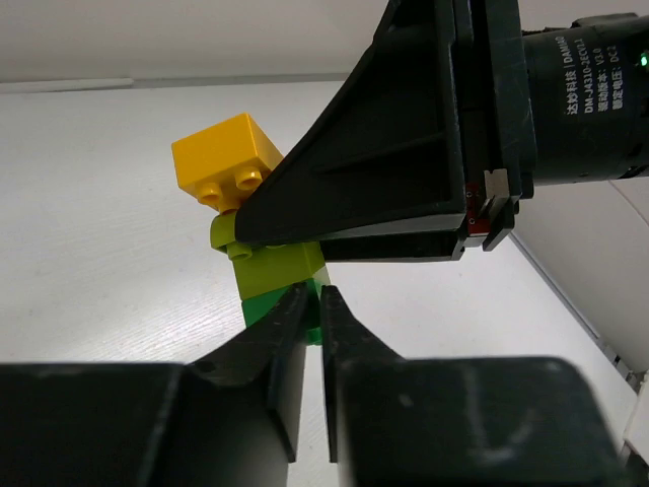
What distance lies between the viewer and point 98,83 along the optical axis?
444mm

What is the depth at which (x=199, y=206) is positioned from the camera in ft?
1.378

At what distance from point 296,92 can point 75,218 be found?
0.382 m

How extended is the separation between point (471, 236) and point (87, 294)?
0.309 meters

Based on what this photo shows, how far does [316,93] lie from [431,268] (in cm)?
33.4

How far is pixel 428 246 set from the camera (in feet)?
0.598

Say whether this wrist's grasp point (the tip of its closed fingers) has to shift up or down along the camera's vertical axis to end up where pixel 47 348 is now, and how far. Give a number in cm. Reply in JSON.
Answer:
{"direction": "down", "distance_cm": 5.7}

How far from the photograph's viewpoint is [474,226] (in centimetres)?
14.2

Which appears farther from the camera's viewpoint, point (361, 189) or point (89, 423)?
point (361, 189)

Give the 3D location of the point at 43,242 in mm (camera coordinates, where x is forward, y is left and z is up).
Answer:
(328, 238, 5)

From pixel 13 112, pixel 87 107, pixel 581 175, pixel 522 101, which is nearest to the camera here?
pixel 522 101

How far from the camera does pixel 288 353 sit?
0.295 feet

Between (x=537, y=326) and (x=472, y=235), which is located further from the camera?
(x=537, y=326)

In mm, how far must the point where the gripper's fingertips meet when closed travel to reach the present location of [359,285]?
320

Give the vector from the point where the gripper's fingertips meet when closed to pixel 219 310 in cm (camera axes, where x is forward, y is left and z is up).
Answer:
(21.9, 9.4, -4.1)

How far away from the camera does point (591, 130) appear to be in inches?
5.11

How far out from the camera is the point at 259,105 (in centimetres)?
55.5

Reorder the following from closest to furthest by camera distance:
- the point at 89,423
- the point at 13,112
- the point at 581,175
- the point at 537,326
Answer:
the point at 89,423 → the point at 581,175 → the point at 13,112 → the point at 537,326

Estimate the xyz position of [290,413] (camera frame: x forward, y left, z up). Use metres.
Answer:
(0.095, 0.009, -0.039)

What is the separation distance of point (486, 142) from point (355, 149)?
0.141 feet

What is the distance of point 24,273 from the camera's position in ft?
1.017

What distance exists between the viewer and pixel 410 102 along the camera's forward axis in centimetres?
13.2

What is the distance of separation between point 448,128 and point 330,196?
0.044 m

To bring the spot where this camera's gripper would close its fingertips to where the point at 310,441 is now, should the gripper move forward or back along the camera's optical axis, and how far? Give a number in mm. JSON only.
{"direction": "forward", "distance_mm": 195}

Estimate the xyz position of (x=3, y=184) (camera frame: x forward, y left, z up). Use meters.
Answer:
(0.338, 0.279, 0.056)

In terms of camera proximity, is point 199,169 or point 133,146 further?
point 133,146

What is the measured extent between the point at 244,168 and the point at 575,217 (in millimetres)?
694
